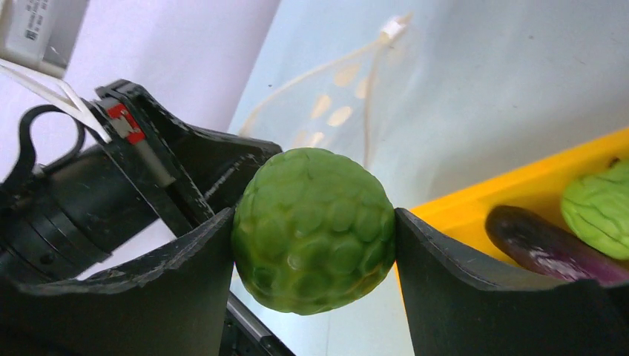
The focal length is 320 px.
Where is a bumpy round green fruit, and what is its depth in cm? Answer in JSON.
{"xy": [313, 241], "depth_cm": 11.0}
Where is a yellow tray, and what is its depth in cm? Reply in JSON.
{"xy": [527, 188], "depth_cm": 26.6}
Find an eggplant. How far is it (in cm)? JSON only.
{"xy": [547, 250], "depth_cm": 24.7}
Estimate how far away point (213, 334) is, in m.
0.111
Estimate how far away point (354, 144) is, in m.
0.454
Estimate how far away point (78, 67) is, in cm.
52.9
